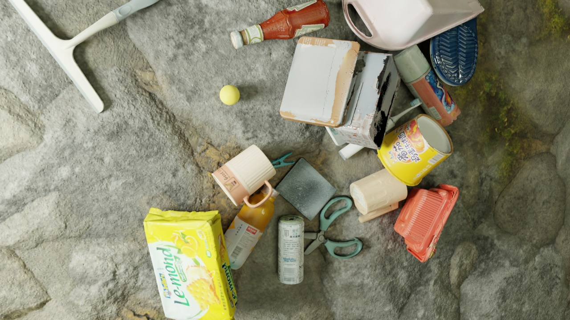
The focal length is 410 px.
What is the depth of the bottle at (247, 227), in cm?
86.4
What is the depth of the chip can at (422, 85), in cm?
94.1
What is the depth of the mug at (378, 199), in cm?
95.3
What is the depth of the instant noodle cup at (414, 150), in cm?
90.1
